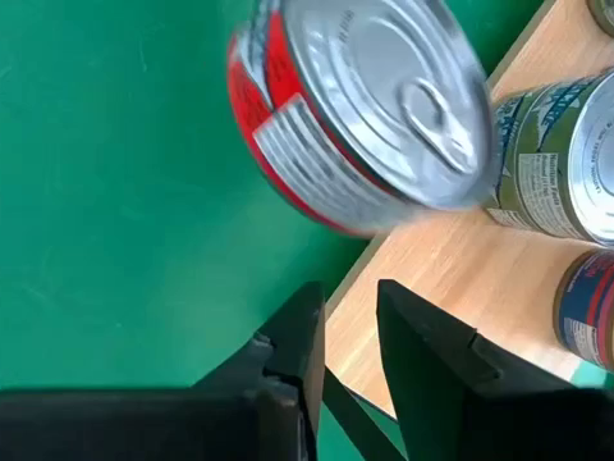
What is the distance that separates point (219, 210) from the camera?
23.5 cm

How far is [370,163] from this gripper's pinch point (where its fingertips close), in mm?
36

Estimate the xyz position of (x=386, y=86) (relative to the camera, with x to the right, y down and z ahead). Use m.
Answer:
(0.022, -0.040, 0.116)

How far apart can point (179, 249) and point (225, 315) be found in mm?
48

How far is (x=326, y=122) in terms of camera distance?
97 mm

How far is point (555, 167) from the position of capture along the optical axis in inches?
7.49

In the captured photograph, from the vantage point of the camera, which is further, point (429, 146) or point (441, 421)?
point (429, 146)

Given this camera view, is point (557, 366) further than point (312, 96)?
Yes

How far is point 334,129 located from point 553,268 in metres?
0.246

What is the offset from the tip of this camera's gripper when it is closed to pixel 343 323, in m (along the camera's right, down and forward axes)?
(0.009, 0.031, 0.115)

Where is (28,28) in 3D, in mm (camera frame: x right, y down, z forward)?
(-129, -93, 190)

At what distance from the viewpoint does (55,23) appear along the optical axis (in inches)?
7.63

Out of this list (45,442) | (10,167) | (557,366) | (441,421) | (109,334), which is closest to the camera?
(45,442)

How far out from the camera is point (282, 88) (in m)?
0.101

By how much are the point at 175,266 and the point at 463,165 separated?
0.164 meters

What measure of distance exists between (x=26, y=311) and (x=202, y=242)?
93mm

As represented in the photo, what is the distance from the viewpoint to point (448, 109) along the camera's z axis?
0.426 feet

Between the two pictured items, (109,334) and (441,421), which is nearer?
(441,421)

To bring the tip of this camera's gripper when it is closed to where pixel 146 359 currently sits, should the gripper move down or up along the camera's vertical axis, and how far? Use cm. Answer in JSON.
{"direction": "down", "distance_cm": 5.3}

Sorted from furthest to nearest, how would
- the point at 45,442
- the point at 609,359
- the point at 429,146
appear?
the point at 609,359, the point at 429,146, the point at 45,442

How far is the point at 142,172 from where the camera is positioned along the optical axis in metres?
0.217

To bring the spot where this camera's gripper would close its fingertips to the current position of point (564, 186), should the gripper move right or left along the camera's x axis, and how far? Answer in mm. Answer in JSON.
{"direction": "right", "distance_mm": 107}

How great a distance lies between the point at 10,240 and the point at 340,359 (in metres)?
0.176

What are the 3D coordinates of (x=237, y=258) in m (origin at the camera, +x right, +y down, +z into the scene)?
(-0.040, 0.016, 0.242)

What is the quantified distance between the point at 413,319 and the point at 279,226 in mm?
172

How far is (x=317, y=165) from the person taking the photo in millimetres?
104

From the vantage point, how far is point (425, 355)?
74 millimetres
